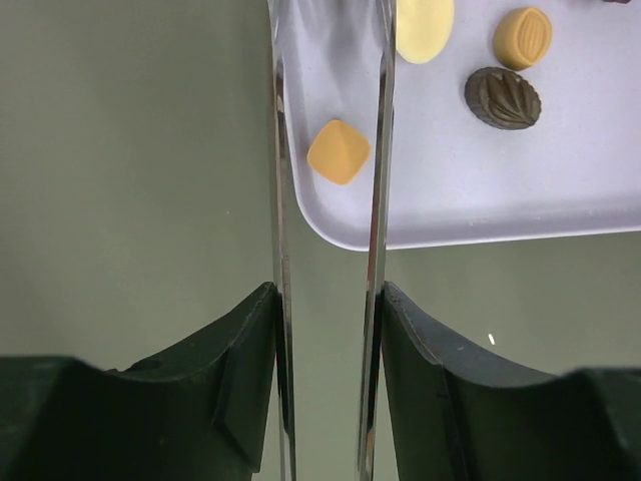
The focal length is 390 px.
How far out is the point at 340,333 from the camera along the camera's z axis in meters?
0.24

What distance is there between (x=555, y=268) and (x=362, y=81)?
0.15 m

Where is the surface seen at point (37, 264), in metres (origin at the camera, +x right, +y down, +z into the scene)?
(-0.178, 0.014, 0.238)

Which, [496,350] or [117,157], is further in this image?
[496,350]

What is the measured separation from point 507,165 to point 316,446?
22.2 cm

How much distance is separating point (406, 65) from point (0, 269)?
10.52 inches

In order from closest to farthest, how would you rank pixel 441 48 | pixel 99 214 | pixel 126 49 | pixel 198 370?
pixel 198 370, pixel 441 48, pixel 126 49, pixel 99 214

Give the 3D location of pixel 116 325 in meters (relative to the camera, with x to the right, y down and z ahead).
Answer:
(-0.135, 0.054, 0.250)

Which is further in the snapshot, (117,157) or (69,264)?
(69,264)

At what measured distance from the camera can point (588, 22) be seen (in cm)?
17.3

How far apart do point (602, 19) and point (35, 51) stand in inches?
10.65

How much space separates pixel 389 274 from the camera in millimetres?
224

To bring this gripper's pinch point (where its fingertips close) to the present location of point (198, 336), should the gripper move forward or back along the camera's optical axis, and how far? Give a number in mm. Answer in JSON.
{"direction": "back", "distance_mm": 57}

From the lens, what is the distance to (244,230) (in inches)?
8.70

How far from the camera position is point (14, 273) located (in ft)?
0.79

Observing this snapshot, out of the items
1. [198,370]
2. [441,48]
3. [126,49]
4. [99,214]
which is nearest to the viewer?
[198,370]

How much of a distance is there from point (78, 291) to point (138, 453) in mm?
233

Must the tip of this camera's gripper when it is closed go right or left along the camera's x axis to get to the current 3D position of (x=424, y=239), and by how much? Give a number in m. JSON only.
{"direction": "right", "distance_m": 0.051}

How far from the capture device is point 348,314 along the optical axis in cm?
23.5

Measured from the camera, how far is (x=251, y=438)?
0.10 metres

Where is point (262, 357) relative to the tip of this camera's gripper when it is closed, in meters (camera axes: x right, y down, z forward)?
(-0.019, 0.015, -0.035)

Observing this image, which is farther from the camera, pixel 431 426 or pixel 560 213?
pixel 560 213

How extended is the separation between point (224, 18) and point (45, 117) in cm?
11.1

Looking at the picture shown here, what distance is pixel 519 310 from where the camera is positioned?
0.23 m

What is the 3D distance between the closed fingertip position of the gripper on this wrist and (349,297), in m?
0.08

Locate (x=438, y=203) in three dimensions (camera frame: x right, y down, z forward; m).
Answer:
(0.060, -0.020, 0.207)

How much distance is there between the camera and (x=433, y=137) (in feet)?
0.64
